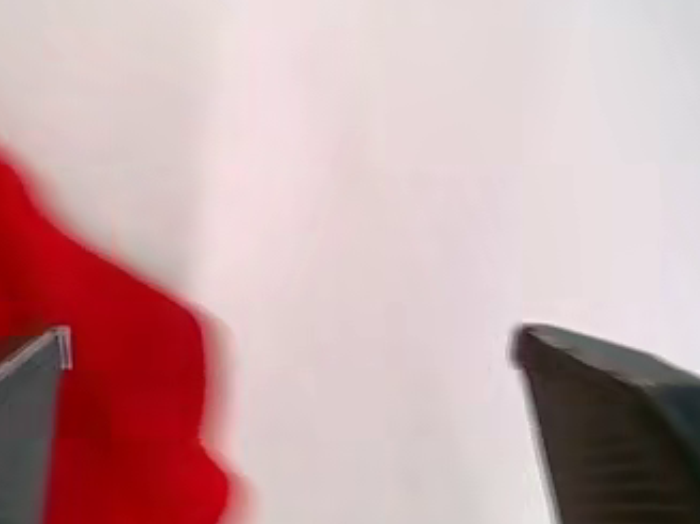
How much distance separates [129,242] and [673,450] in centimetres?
9.1

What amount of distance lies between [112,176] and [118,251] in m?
0.013

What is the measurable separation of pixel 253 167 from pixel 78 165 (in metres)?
0.036

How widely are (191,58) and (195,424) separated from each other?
0.215ft

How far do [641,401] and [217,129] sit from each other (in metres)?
0.097

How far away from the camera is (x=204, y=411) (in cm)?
13.7

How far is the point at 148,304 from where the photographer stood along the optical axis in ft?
0.442

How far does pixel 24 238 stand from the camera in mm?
122

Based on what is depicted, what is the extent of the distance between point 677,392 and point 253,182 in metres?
0.095

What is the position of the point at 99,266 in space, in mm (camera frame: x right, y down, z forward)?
(-40, 1, 130)

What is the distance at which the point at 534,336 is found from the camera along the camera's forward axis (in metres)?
0.102

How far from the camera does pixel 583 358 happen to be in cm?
9.0

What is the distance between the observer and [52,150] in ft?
0.418

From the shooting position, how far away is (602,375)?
8.4cm

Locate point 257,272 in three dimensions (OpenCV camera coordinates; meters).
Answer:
(-0.017, 0.002, 0.152)

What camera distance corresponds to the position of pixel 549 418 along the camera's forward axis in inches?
3.88

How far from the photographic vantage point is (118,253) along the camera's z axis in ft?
0.436

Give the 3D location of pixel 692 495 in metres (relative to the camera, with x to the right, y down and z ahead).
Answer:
(0.027, 0.018, 0.069)
